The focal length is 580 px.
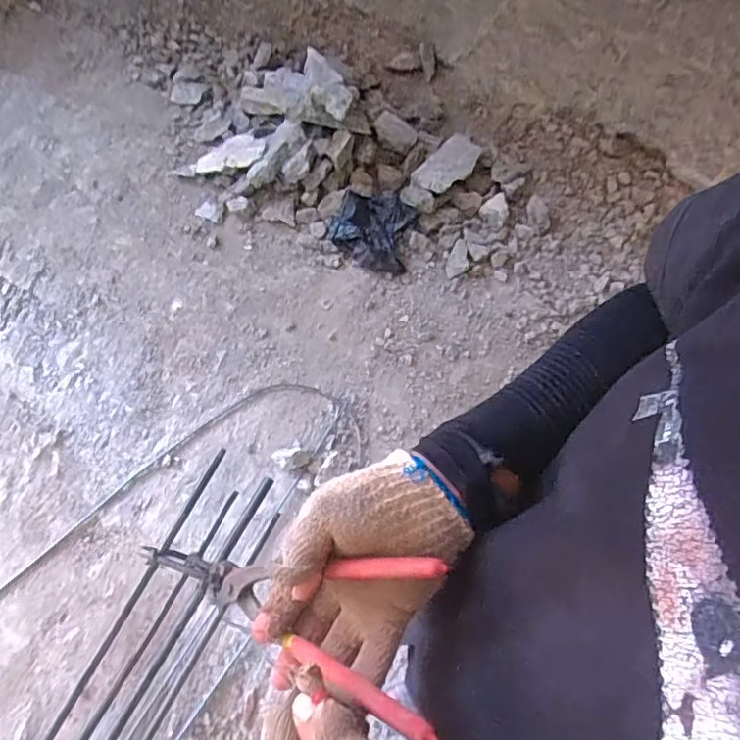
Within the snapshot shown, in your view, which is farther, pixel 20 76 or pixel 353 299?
pixel 20 76

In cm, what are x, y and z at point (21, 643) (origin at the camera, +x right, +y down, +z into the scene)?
(-80.0, 62.8, 132.2)

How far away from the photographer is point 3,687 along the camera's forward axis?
128.9 cm

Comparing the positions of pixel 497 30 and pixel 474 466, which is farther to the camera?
pixel 497 30

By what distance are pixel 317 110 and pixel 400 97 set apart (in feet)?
1.435

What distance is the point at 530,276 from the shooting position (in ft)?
5.992

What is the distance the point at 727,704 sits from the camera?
19.2cm

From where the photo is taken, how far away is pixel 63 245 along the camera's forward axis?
1762 millimetres

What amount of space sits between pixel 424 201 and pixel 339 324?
1.592ft

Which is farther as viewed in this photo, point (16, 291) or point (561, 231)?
point (561, 231)

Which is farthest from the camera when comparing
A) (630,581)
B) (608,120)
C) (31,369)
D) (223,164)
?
(608,120)

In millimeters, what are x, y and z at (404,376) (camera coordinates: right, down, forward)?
(98, 20, 1655)

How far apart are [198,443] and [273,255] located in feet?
2.044

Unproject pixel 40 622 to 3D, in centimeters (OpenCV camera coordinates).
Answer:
(-76.8, 59.0, 134.5)

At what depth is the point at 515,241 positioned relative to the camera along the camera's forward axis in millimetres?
1873

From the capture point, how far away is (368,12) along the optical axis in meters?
2.291

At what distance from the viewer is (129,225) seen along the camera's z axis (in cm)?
182.1

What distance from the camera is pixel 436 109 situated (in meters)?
2.070

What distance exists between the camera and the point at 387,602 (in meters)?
0.369

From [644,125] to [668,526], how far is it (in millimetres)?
2422

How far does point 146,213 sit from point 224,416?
0.759 metres

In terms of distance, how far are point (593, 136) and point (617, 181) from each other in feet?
0.708

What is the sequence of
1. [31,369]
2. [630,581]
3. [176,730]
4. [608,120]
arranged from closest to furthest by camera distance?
[630,581], [176,730], [31,369], [608,120]
